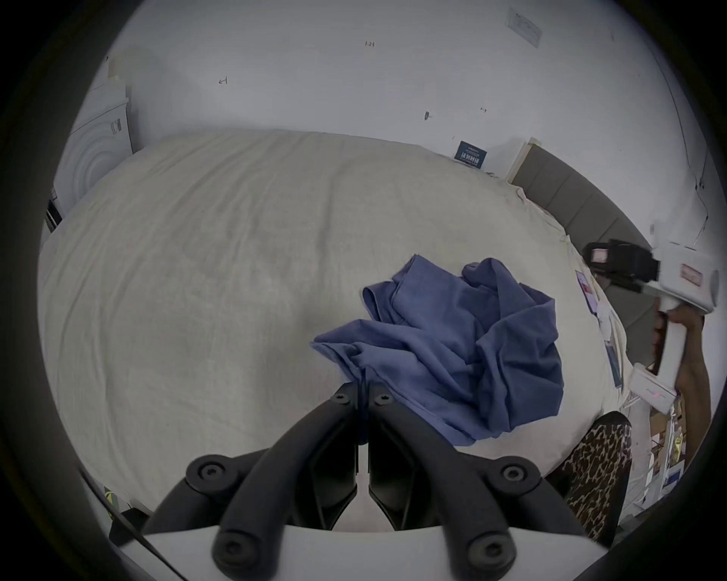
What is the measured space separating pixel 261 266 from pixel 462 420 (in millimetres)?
289

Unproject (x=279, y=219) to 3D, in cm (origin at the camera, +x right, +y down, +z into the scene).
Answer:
(-13.4, -11.3, 31.1)

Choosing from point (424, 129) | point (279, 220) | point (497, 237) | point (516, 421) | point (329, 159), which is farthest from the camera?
point (424, 129)

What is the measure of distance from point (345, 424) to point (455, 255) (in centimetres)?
35.4

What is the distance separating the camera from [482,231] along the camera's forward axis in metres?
0.445

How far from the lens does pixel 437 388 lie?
0.190 meters

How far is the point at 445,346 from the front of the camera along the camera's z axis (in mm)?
209

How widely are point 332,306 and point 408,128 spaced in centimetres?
100.9

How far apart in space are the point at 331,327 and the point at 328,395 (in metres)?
0.073

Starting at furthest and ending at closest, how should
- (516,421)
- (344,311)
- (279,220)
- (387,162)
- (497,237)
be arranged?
(387,162), (497,237), (279,220), (344,311), (516,421)

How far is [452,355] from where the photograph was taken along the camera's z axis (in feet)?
0.673

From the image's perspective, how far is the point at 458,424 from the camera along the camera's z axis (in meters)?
0.166

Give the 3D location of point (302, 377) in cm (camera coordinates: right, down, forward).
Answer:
(-6.0, 8.4, 19.2)

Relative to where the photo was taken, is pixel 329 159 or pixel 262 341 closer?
pixel 262 341

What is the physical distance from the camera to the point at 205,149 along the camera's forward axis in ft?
1.558

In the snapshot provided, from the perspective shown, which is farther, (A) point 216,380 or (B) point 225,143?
(B) point 225,143

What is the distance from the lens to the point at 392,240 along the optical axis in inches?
13.36

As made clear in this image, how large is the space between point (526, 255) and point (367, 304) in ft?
1.529

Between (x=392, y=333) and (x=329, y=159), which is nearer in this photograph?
(x=392, y=333)

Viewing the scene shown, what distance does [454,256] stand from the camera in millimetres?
356

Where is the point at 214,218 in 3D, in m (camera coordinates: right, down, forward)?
(-0.246, -0.121, 0.286)

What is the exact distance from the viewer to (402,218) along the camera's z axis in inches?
15.22

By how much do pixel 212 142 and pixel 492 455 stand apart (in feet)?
3.577
